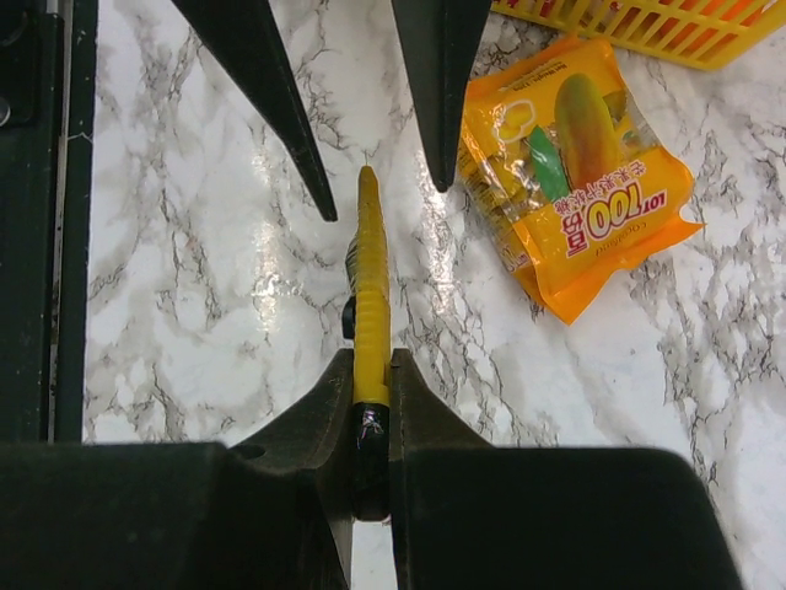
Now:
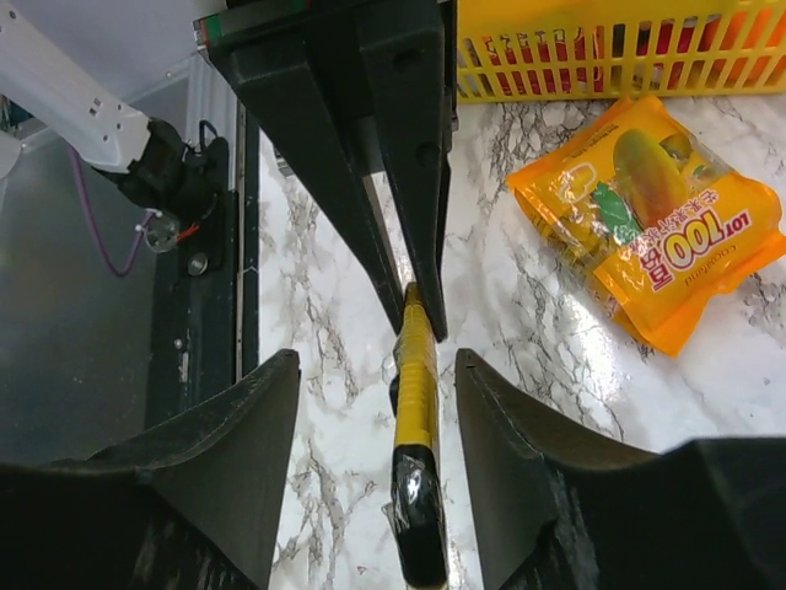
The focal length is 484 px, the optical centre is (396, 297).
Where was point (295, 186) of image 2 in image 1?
[155, 33]
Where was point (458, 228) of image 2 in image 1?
[363, 138]
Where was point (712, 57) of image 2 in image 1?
[669, 13]
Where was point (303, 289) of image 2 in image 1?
[158, 177]
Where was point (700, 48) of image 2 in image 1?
[662, 1]
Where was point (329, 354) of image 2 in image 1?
[187, 265]
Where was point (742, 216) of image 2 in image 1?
[660, 196]
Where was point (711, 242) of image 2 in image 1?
[628, 216]
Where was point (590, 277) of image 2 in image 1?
[506, 229]
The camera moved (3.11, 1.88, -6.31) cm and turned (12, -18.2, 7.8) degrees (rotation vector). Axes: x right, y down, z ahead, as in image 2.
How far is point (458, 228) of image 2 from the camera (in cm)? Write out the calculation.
Same point in image 1: (363, 138)
Lens distortion: small
Without the rotation = (363, 138) rotated by (-12, 18.2, -7.8) degrees = (503, 238)
Shift in x = 503 - 458 = 45 px
Pixels from centre = 503 - 396 = 107 px
Depth = (focal length * move right - pixels from centre * move ahead) / shift = (484 * 3.11 - 107 * (-6.31)) / 45 = (1505.24 - (-675.17)) / 45 = 2180.41 / 45 = 48.5 cm
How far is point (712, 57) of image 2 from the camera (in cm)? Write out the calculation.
Same point in image 1: (669, 13)
Lens distortion: small
Without the rotation = (669, 13) rotated by (-12, 18.2, -7.8) degrees = (827, 37)
Shift in x = 827 - 712 = 115 px
Pixels from centre = 827 - 396 = 431 px
Depth = (focal length * move right - pixels from centre * move ahead) / shift = (484 * 3.11 - 431 * (-6.31)) / 115 = (1505.24 - (-2719.61)) / 115 = 4224.85 / 115 = 36.7 cm
